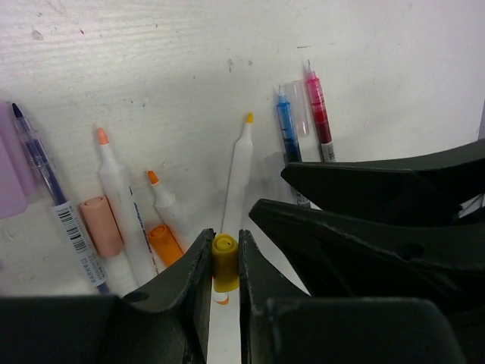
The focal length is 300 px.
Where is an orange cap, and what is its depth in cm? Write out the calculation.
Position in the image: (162, 240)
Edge pixels: (156, 251), (174, 239)
Size in the image = √((174 - 156)² + (251 - 239)²) = 22 px
Real size ≈ 1.2 cm
Depth = focal length · real size / size in the image = 300 · 1.2 / 22 = 16.4 cm
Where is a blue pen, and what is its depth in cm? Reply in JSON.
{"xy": [66, 215], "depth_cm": 13.7}
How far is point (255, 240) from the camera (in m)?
0.227
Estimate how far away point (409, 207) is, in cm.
15.6
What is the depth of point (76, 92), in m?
0.134
